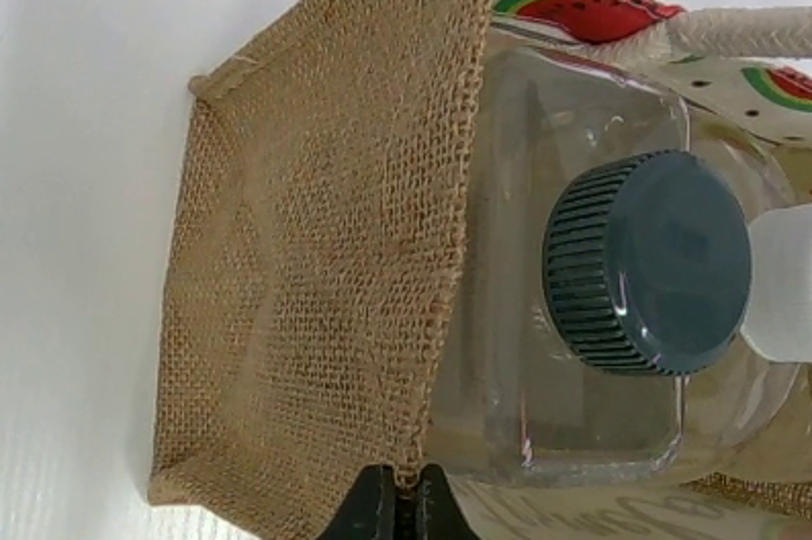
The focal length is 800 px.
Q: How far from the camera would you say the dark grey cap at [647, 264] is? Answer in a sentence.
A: Looking through the camera, the dark grey cap at [647, 264] is about 12 centimetres away.
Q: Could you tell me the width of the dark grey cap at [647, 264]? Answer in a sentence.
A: In reality, the dark grey cap at [647, 264] is 3 centimetres wide.
